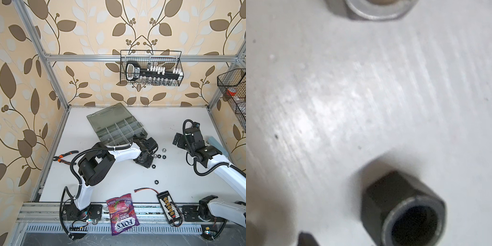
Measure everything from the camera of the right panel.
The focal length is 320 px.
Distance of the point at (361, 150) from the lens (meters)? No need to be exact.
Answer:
0.11
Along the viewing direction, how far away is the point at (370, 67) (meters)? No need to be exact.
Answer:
0.10
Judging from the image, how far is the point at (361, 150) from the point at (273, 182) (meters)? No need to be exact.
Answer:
0.03
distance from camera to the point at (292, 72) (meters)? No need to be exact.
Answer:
0.09
